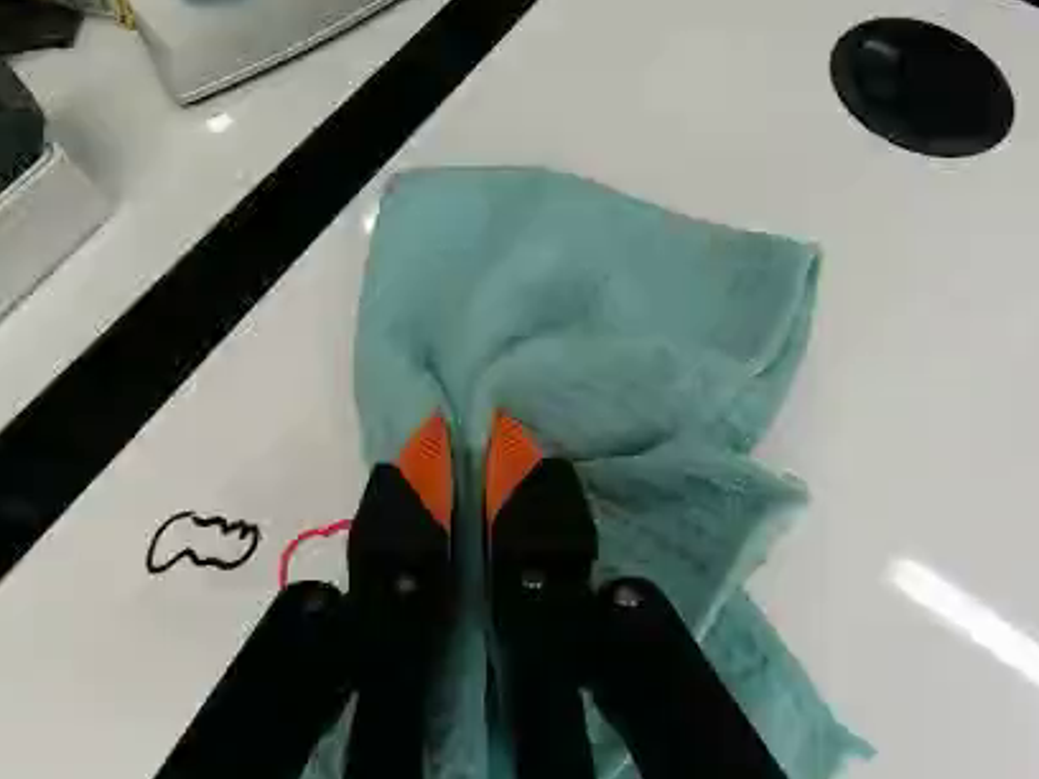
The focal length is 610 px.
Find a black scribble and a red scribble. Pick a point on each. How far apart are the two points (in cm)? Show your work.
Black scribble: pixel (233, 538), depth ≈ 21.4 cm
Red scribble: pixel (329, 530), depth ≈ 21.5 cm
Offset in the image plane ≈ 3.4 cm
Depth offset = 21.5 - 21.4 = 0.1 cm
Straight-line distance = sqrt(offset in the image plane^2 + depth offset^2) = sqrt(3.4^2 + 0.1^2) = 3.4 cm
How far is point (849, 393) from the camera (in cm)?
23.7
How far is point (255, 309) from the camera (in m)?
0.248
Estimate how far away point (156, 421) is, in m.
0.229
